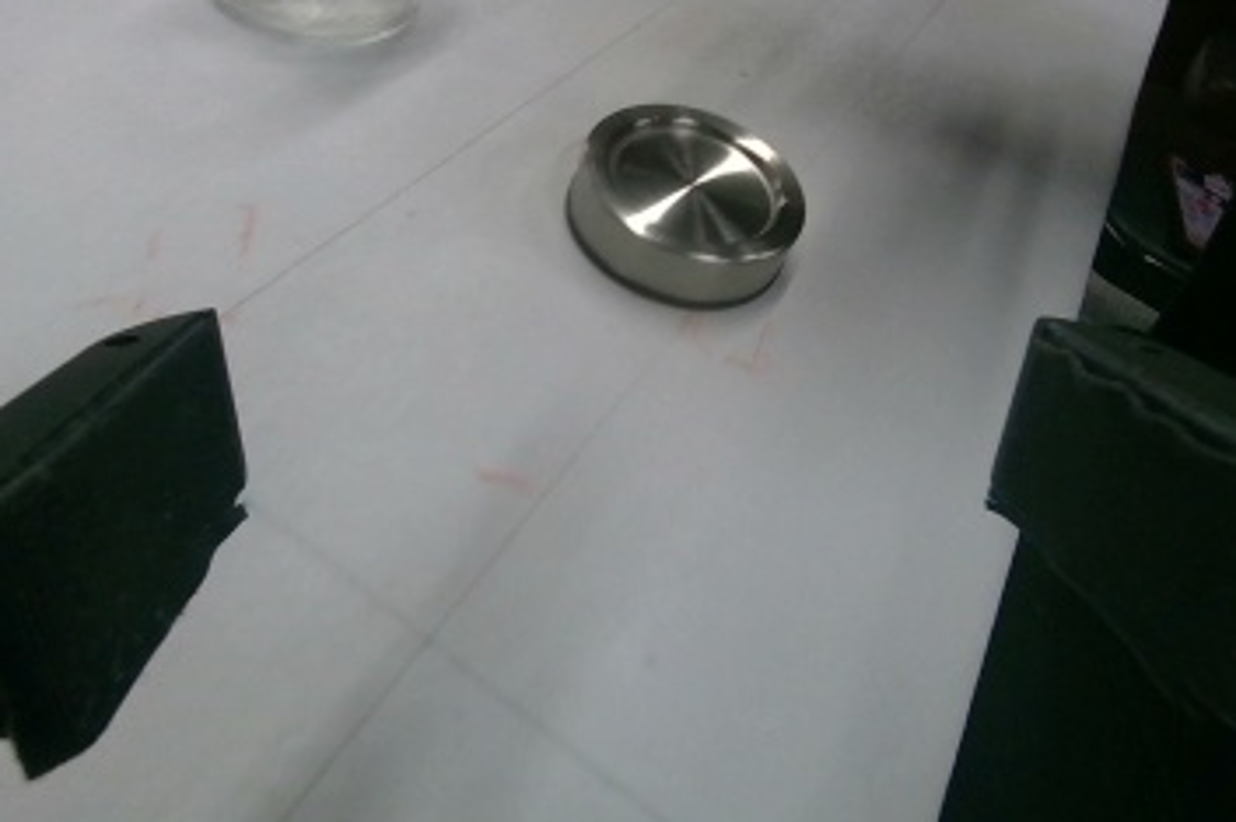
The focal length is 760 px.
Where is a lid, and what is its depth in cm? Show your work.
Pixel: (688, 201)
Opposite edges: (578, 161), (787, 250)
Apparent span = sqrt((787 - 578)^2 + (250 - 161)^2) = 227 px
True span: about 6.7 cm
Distance = focal length * true span / apparent span = 760 * 6.7 / 227 = 22.4 cm
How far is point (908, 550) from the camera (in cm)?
19.3
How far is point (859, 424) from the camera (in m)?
0.21
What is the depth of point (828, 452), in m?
0.20
